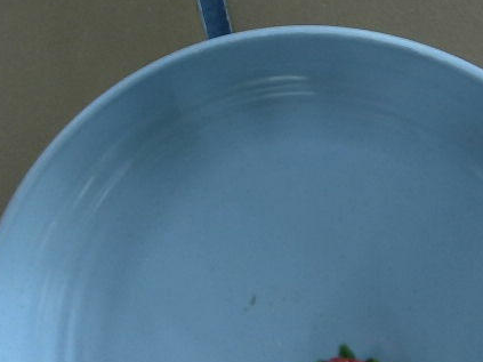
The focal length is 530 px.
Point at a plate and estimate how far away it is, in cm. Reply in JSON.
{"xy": [282, 194], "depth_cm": 16.7}
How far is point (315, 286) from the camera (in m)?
0.162
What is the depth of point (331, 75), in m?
0.154
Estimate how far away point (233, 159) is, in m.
0.170
